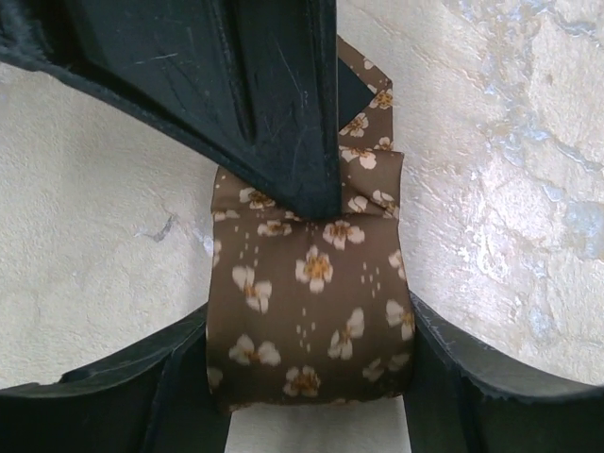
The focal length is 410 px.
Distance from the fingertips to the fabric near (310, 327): 0.04 m.
